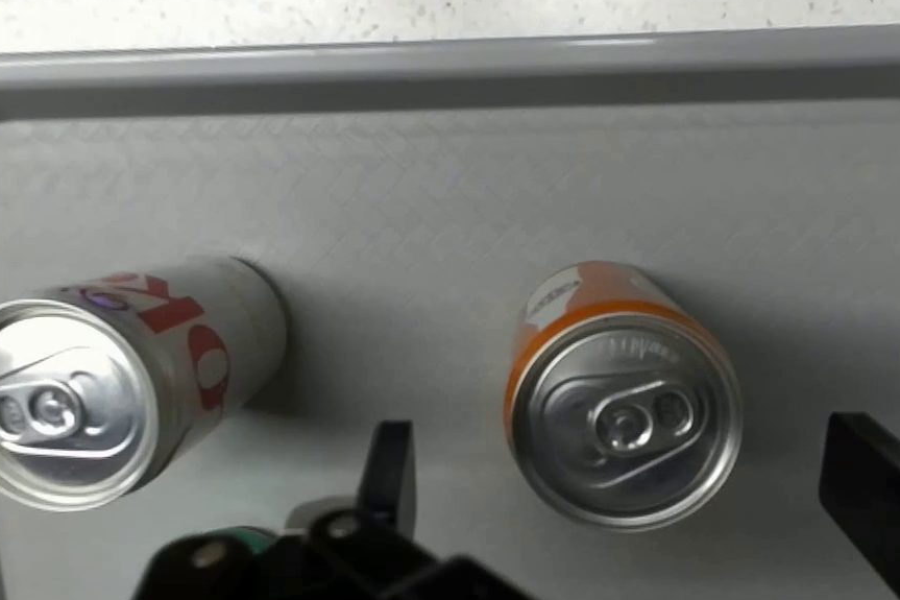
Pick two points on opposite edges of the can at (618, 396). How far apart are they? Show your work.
Actual span ≈ 5.4 cm
Edges: (509, 378), (741, 417)
Span in the image = √((741 - 509)² + (417 - 378)²) = 235 px
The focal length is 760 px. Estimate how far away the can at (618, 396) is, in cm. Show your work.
Distance from the camera = focal length × actual span / span in the image = 760 × 5.4 / 235 = 17.5 cm
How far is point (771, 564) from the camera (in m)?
0.29
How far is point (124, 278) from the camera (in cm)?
21.2
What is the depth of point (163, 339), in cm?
19.4
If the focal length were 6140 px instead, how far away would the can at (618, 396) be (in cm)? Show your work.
Distance from the camera = focal length × actual span / span in the image = 6140 × 5.4 / 235 = 141.1 cm
